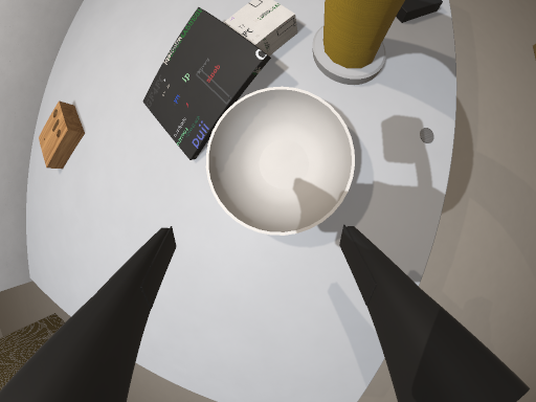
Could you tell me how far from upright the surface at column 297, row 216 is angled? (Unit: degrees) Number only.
30
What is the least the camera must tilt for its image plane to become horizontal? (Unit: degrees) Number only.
11
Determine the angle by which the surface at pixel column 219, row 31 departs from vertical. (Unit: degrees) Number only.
70
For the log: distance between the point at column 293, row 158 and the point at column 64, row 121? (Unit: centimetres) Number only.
38.7
